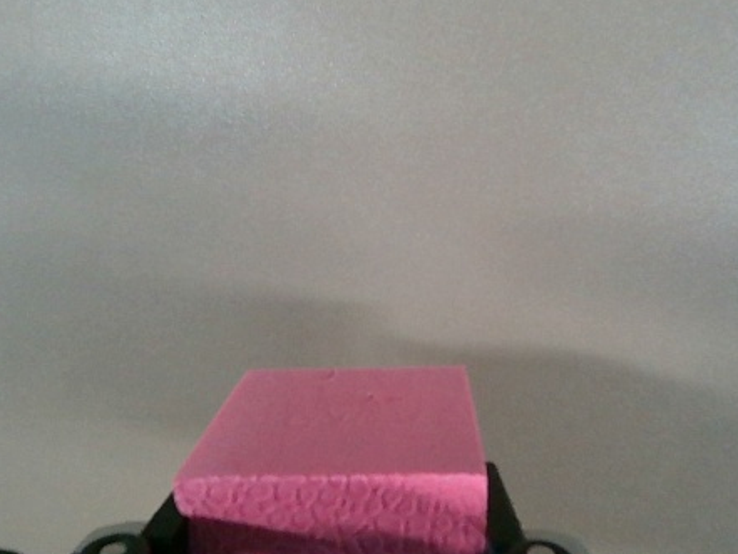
Tell me the distance between the camera and the point at (24, 107). Measure in centimetres. Roughly is fine. Answer in a sentence.
=> Along the camera's viewing axis, the point at (24, 107) is 27 centimetres out.
Which is farther out, the point at (613, 4) or the point at (109, 74)? Answer in a sentence.
=> Between the point at (613, 4) and the point at (109, 74), the one lying at greater depth is the point at (109, 74).
Which is closer: the point at (379, 260), the point at (343, 451)? Answer in a sentence.
=> Between the point at (379, 260) and the point at (343, 451), the one more in the foreground is the point at (343, 451).
Tell me how far into the scene the point at (578, 439) sits, measured from the camera. Measure in centimetres. Roughly is fine. Answer in a sentence.
=> The picture puts the point at (578, 439) at a depth of 25 centimetres.
Tell me how far into the scene the point at (635, 285) sits, measured from the camera. Measure in centimetres. Roughly is fine. Answer in a sentence.
=> The depth at the point at (635, 285) is 24 centimetres.
